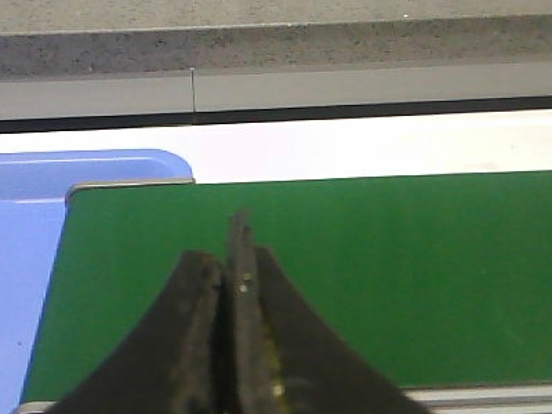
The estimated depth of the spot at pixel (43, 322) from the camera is 33.4 cm.
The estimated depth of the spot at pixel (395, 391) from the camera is 7.6 cm.
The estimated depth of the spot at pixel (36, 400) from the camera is 30.1 cm.
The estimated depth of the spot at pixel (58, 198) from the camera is 50.5 cm.
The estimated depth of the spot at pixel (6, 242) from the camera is 46.9 cm.
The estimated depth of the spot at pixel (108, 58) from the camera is 54.5 cm.
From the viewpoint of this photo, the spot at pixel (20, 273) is 44.6 cm away.
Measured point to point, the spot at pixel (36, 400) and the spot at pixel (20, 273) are 16.4 cm apart.
